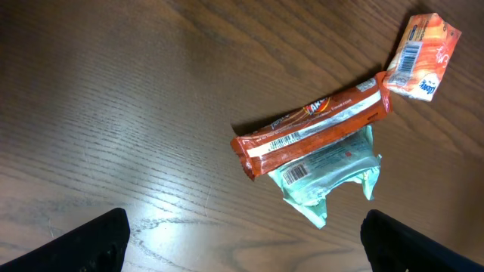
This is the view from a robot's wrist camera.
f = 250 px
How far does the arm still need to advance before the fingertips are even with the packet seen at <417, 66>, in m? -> about 0.167 metres
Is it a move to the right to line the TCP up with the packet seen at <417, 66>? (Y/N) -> Y
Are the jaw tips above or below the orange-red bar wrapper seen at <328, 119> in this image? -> below
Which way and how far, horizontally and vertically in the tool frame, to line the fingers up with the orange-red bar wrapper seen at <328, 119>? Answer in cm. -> right by 8.5 centimetres; down by 2.1 centimetres
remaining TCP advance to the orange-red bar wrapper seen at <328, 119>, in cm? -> about 15.7 centimetres
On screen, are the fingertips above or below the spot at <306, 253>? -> above
